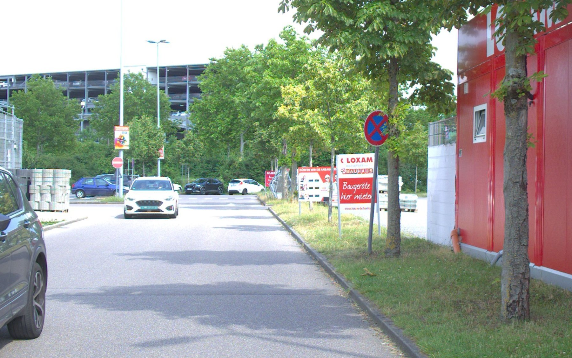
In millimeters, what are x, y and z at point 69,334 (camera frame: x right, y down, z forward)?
(-2090, 1490, 10475)

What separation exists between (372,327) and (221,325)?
1.55 meters

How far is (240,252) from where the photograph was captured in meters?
21.4

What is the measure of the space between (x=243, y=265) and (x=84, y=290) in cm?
439

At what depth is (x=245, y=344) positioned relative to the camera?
32.2ft

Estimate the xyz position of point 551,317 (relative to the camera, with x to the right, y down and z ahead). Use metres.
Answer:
(2.38, 1.23, 9.79)

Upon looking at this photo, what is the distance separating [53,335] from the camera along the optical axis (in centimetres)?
1040

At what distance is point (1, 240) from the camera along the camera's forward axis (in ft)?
27.9

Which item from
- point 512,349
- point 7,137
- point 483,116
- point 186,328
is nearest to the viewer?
point 512,349

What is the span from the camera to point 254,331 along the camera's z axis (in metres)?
10.8

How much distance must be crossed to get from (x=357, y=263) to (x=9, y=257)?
352 inches

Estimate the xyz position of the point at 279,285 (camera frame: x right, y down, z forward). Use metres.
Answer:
(-0.10, 1.46, 15.06)

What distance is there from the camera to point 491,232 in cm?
1581

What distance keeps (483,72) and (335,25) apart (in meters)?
2.34

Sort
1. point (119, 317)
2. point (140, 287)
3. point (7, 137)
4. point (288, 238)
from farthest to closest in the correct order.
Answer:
point (7, 137) → point (288, 238) → point (140, 287) → point (119, 317)

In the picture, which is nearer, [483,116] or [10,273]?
[10,273]

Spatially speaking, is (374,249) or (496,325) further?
(374,249)

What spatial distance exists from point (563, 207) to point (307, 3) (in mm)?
6159

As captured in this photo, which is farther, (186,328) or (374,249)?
(374,249)

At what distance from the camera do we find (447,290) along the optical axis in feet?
41.0

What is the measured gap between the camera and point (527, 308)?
9573mm

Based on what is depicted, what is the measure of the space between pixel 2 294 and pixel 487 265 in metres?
7.59

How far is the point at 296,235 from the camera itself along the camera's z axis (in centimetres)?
2707
